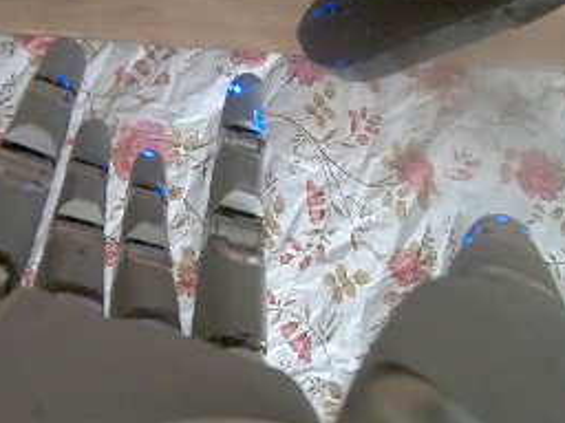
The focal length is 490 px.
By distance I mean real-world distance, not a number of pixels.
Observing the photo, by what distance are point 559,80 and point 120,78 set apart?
72.2 cm

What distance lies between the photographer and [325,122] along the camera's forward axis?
0.708 metres

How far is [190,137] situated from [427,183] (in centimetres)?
33.6

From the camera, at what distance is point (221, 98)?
67.6 cm

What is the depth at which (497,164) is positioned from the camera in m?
0.768

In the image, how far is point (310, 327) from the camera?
2.159 ft

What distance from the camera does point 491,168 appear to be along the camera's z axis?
76.3cm

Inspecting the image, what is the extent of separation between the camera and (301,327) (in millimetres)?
655

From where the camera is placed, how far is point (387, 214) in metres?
0.706

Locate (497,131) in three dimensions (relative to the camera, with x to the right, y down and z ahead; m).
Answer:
(0.315, -0.112, 0.788)

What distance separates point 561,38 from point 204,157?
536 mm

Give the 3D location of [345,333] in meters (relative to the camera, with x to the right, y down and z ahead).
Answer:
(0.078, 0.149, 0.668)

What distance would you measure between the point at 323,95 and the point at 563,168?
0.388 m

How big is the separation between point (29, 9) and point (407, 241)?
55.1 centimetres

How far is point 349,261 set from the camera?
0.685m

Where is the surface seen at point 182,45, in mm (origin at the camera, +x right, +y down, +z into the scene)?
(-138, -209, 652)

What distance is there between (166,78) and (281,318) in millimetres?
334

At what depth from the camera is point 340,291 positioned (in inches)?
26.61
